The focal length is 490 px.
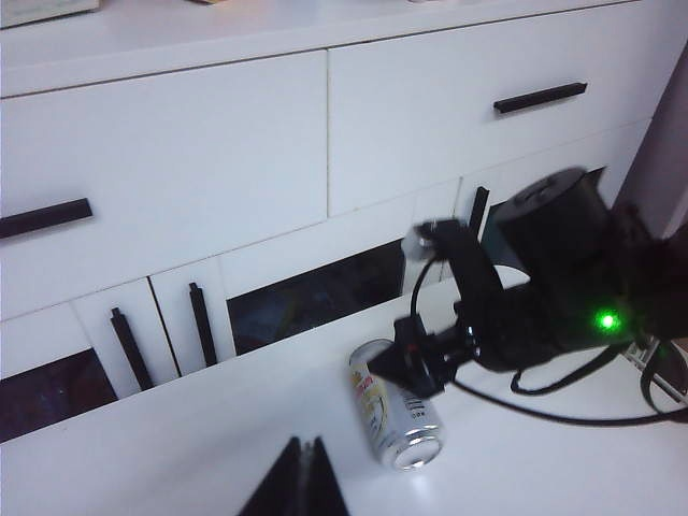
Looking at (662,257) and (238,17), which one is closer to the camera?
(662,257)

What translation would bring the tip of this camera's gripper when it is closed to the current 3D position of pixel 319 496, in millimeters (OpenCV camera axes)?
(4, 1, -15)

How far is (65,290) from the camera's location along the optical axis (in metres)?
0.443

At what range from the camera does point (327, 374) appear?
1.767 feet

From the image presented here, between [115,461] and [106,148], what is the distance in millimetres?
287

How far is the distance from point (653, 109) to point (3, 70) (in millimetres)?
847

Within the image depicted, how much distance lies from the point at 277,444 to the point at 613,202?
2.466ft

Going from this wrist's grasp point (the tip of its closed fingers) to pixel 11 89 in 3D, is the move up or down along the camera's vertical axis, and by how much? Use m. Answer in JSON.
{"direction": "up", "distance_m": 0.153}

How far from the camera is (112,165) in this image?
1.304 feet

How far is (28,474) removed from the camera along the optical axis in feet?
1.464

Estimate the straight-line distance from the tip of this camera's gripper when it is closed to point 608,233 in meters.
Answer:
0.251

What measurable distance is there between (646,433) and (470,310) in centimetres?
28.0

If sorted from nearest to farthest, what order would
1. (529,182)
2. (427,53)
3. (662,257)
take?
(662,257), (427,53), (529,182)

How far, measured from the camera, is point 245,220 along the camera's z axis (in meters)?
0.499

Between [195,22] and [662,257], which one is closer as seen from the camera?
[662,257]

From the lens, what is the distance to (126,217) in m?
0.431

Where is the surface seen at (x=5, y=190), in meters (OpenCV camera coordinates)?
(-0.261, -0.052, 0.368)

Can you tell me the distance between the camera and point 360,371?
1.582 feet

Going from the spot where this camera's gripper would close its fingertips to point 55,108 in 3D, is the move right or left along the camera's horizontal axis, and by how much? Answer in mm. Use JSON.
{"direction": "left", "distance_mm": 205}

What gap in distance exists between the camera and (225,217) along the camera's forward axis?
484mm

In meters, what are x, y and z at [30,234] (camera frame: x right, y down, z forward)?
(-0.263, -0.020, 0.399)

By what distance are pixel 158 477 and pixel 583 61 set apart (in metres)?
0.673

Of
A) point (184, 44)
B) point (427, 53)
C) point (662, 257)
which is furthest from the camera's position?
point (427, 53)

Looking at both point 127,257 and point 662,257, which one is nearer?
point 662,257

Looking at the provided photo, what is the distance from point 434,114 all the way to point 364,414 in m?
0.329

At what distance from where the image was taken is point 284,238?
21.35 inches

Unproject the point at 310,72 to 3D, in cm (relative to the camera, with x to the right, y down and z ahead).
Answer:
(-3.8, -16.6, 43.5)
